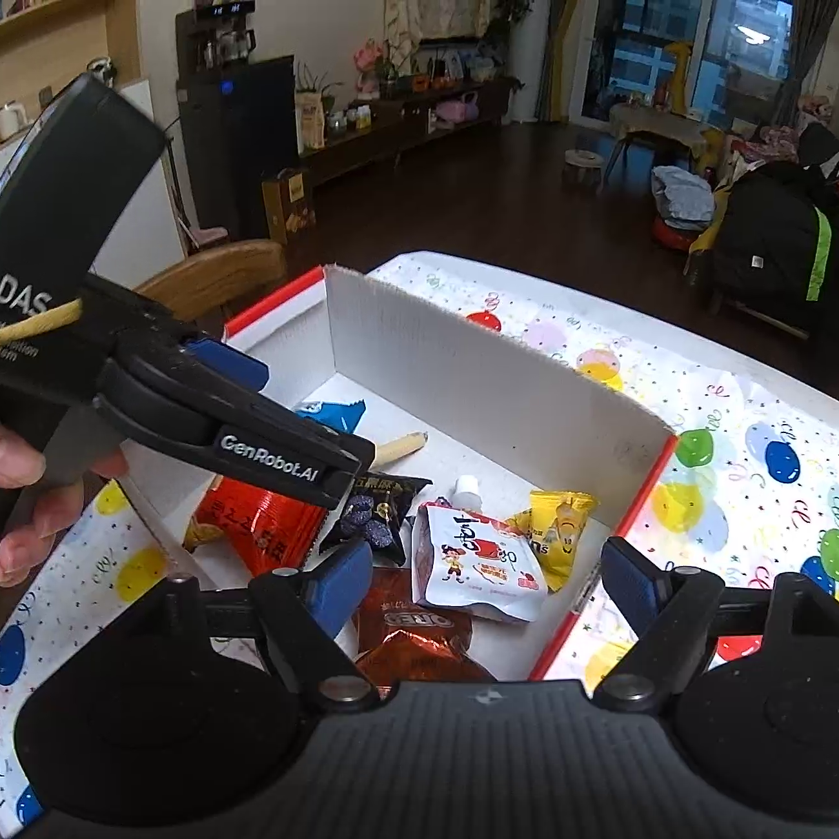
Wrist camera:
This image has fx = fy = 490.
Not the length, the width: how wide is the white pouch? -> 76 mm.
How far off is the desk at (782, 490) from the yellow bag at (557, 523)? -> 227 mm.
Which one is less deep in the scene, the yellow bag or the brown foil pack? -> The brown foil pack.
camera to the desk distance pls -> 363 mm.
